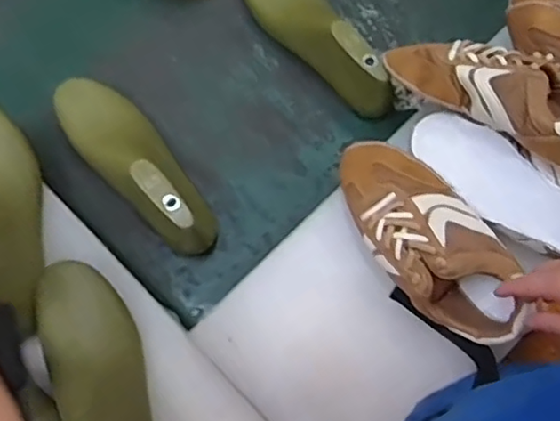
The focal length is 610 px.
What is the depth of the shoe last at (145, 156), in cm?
66.2
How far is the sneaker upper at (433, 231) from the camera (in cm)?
59.6
